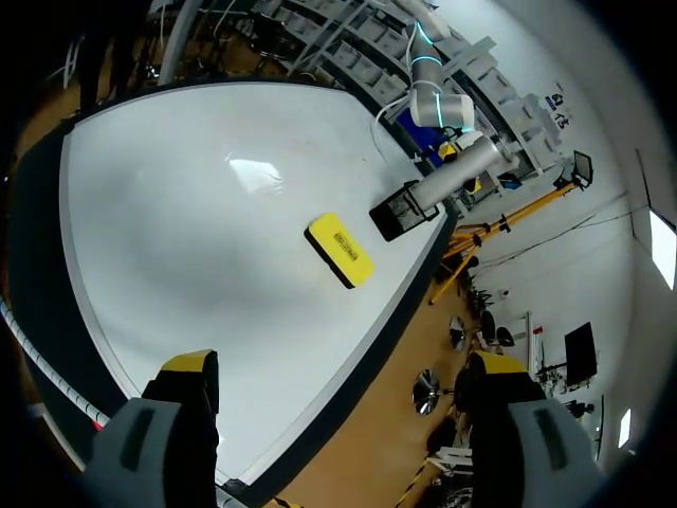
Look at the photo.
How far off is pixel <432, 277> from whoever took this picture? In cm, please. Round it. Just the number. -> 49
Camera distance of pixel <512, 159>? In cm, please. Round it. Just the number. -> 130
Next, the distance between pixel <432, 277> and pixel <512, 159>. In cm, please. Round it. Just the number. -> 167
how far away is pixel <211, 384> from the camera in this shot
In cm, please. Round it. Just the number. -> 6
Pixel <378, 125> from pixel <428, 217>, distance? In cm, please. Round it. Just the number. -> 48
How far does pixel <428, 217> lie from the point of view of this shot? In cm, please. Round it. Just the number. -> 39
distance camera pixel <378, 125>
In cm, please. Round it. Just the number. -> 67
Pick the nearer of pixel <193, 234> and pixel <333, 388>. -> pixel <193, 234>
